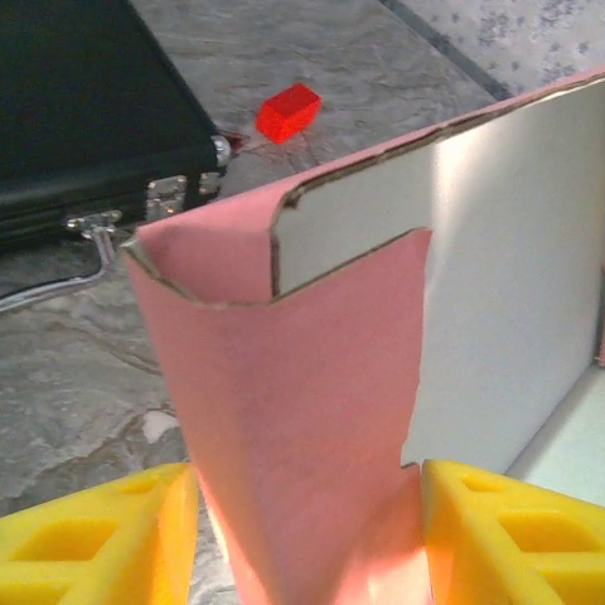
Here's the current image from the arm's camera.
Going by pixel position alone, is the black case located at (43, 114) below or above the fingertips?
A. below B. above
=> B
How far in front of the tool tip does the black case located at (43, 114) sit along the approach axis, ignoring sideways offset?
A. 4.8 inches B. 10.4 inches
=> B
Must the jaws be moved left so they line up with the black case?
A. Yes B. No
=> A
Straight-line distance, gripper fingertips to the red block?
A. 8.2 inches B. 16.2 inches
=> B
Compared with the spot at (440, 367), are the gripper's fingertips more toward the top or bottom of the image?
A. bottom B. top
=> A
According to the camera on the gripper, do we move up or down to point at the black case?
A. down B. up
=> B
